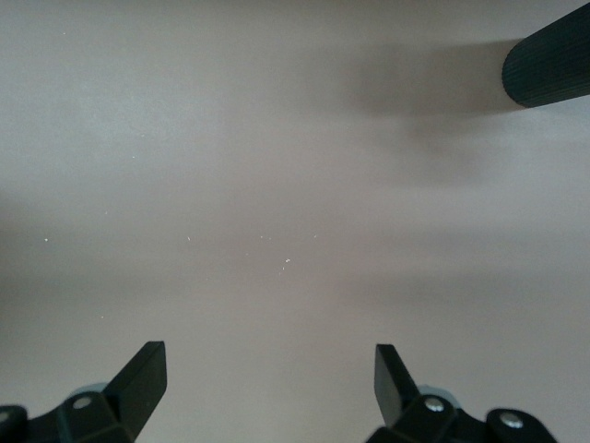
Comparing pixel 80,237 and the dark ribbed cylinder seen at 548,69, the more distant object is pixel 80,237.
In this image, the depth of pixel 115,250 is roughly 549 mm.
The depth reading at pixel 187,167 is 526 mm.
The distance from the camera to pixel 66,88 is 506 mm.
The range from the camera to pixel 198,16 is 489 mm.
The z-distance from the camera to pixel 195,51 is 497 mm.
